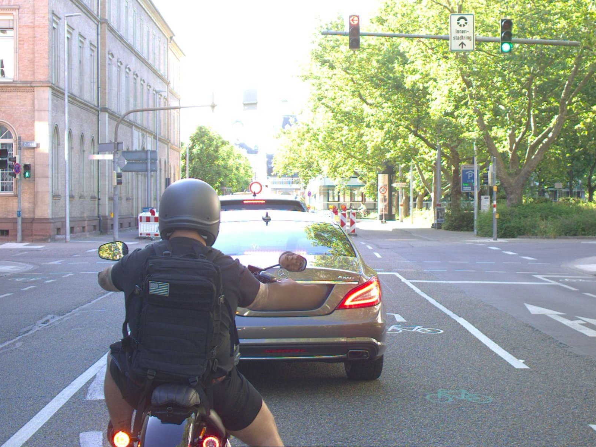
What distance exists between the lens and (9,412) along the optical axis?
9433mm

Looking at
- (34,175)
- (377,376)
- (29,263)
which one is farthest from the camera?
(34,175)

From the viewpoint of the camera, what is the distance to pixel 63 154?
48766 mm

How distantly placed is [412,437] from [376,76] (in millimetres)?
67818

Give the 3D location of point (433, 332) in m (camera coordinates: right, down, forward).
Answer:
(1.59, 1.27, 15.02)

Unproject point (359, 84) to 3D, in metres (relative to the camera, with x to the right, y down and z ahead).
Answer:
(3.69, -8.31, 76.88)

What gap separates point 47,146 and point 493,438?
41582mm

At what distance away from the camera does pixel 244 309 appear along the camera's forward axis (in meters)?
5.16

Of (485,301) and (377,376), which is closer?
(377,376)

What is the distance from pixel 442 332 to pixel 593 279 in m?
12.3

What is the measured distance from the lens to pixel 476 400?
9888mm

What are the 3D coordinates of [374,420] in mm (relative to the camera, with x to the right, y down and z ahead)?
(542, 1384, 9042)

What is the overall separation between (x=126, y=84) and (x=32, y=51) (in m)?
15.7

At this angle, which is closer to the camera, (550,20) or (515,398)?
(515,398)

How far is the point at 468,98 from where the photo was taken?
56.6 meters

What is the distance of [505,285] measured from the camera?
24.0 meters

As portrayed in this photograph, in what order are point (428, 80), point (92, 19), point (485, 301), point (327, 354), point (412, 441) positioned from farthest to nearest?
1. point (428, 80)
2. point (92, 19)
3. point (485, 301)
4. point (327, 354)
5. point (412, 441)

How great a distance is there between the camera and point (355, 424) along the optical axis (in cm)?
883

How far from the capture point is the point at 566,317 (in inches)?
679

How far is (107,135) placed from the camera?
2348 inches

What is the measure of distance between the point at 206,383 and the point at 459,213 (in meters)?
67.4

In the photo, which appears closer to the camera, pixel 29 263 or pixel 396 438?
pixel 396 438

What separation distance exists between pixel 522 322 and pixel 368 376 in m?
6.48
